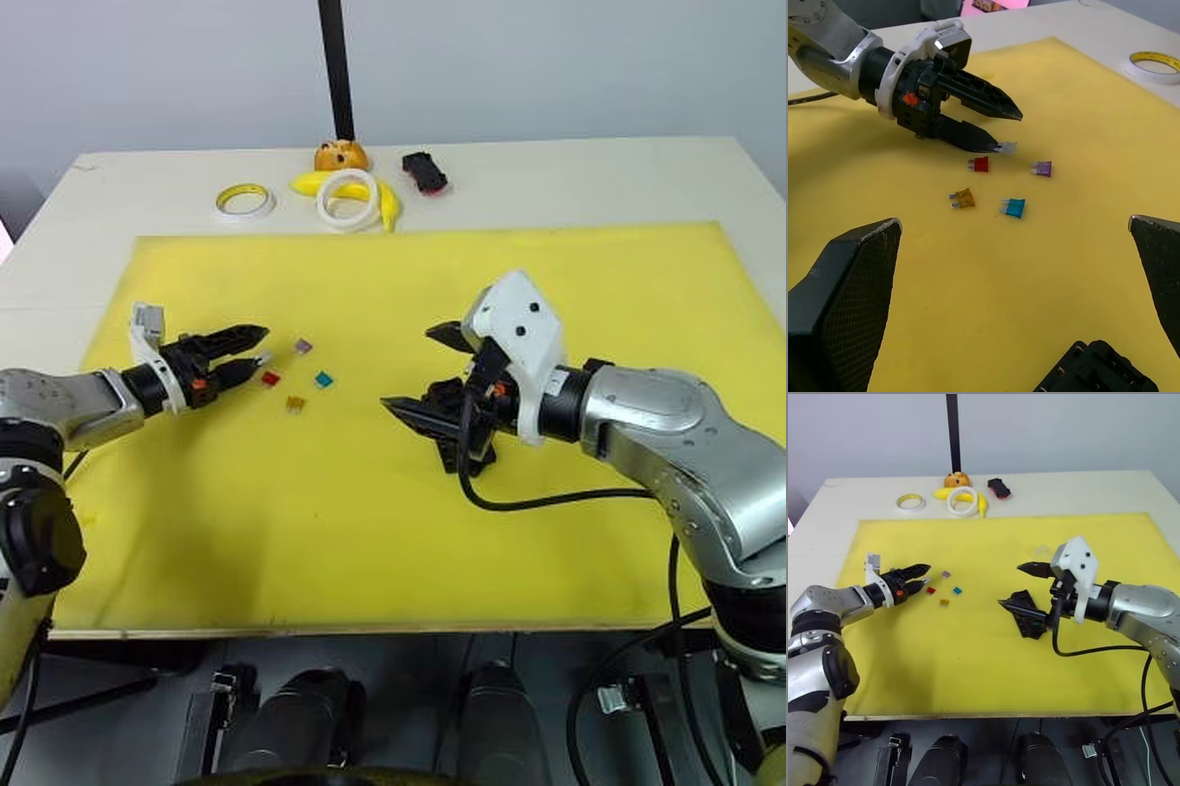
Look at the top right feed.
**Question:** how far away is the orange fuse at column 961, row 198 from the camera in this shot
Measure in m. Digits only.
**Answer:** 0.277

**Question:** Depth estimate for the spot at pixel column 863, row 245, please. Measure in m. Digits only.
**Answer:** 0.074

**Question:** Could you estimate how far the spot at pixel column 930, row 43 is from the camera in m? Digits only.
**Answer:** 0.313

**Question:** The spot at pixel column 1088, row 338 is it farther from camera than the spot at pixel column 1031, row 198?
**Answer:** no

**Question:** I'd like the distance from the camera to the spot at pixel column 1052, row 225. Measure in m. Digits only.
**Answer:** 0.263

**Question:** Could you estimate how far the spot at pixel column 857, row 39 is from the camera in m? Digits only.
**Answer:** 0.298

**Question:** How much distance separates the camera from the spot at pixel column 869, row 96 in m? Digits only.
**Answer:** 0.305

